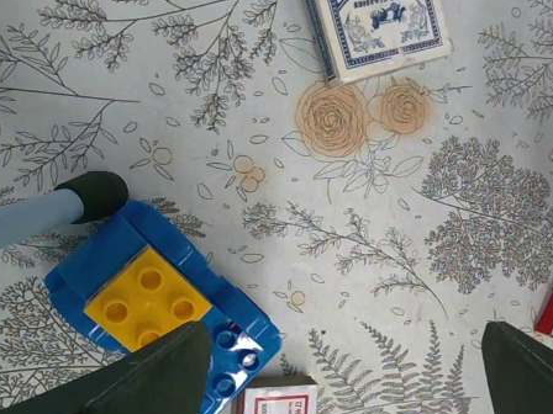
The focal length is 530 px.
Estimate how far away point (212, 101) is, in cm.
24.5
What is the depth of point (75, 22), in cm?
22.0
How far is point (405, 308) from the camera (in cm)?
29.9
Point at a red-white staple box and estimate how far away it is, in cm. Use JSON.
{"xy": [275, 407], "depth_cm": 25.8}
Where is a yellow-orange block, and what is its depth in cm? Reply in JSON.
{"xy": [148, 302], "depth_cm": 18.9}
